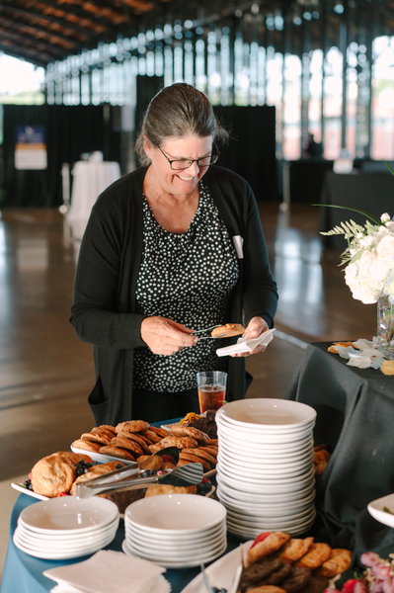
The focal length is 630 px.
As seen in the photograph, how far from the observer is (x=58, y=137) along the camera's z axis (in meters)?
19.2

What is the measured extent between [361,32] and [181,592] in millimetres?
14680

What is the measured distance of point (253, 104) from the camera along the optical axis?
719 inches

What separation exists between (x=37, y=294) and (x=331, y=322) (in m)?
3.28

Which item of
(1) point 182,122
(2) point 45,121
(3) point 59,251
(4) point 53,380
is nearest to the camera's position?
(1) point 182,122

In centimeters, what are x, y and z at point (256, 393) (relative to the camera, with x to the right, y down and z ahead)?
(39, 64, 416)

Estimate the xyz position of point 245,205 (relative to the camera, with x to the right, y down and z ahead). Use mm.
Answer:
(159, -300, 2061)

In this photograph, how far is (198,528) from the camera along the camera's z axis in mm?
1002

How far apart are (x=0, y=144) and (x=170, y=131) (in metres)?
18.4

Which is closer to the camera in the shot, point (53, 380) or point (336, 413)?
point (336, 413)

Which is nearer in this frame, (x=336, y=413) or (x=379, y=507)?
(x=379, y=507)

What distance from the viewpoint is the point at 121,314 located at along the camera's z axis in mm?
1807

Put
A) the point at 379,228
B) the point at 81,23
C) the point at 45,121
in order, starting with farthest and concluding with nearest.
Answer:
the point at 81,23, the point at 45,121, the point at 379,228

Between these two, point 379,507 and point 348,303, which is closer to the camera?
point 379,507

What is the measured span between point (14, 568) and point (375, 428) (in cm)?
70

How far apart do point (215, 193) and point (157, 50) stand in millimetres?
20457

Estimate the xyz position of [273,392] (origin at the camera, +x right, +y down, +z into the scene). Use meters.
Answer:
(0.51, 0.64, 4.18)

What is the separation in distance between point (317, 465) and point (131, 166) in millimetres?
13990

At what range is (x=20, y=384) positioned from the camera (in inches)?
169

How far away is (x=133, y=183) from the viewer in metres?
1.95

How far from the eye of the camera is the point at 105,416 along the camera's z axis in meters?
2.04

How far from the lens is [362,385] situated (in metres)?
1.17

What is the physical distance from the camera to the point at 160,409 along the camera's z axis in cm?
202
